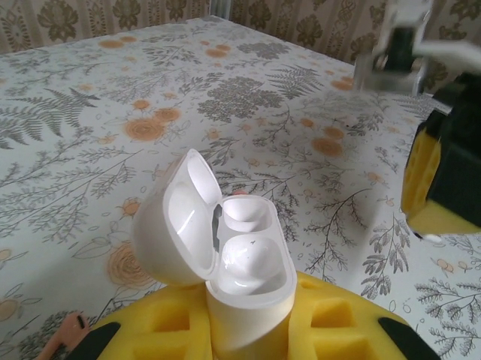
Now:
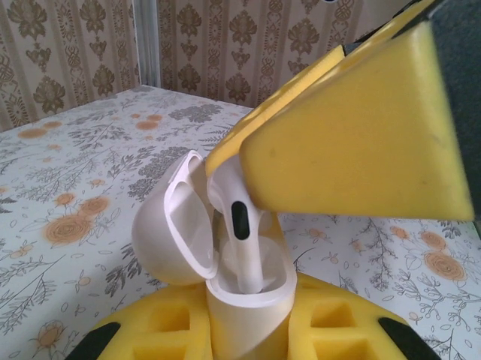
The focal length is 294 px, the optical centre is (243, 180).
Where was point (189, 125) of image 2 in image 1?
[256, 60]
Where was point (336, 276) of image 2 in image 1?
[390, 216]
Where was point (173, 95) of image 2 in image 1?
[242, 29]
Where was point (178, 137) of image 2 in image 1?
[245, 69]
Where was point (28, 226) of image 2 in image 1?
[111, 121]
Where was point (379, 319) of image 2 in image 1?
on the gripper
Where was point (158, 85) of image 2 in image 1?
[226, 17]
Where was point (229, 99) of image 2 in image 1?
[297, 42]
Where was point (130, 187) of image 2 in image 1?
[199, 104]
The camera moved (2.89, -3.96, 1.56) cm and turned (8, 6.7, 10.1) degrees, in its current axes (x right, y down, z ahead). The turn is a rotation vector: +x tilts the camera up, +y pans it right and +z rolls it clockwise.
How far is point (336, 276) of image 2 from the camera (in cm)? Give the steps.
Match in image 1: (390, 216)
Lens distortion: small
Without the rotation = (390, 216) rotated by (-8, -6.7, -10.1) degrees = (359, 233)
Parallax in y = 233 − 276 = -43 px
Pixels from centre = 233 − 180 = 53 px
Depth = (focal length × move down − pixels from centre × move ahead) / parallax = (294 × (-3.96) − 53 × 1.56) / (-43) = (-1164.24 − 82.68) / (-43) = -1246.92 / (-43) = 29.0 cm
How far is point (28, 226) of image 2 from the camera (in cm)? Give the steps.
Match in image 1: (111, 121)
Lens distortion: small
Without the rotation = (111, 121) rotated by (-8, -6.7, -10.1) degrees = (64, 188)
Parallax in y = 188 − 226 = -38 px
Pixels from centre = 188 − 180 = 8 px
Depth = (focal length × move down − pixels from centre × move ahead) / parallax = (294 × (-3.96) − 8 × 1.56) / (-38) = (-1164.24 − 12.48) / (-38) = -1176.72 / (-38) = 31.0 cm
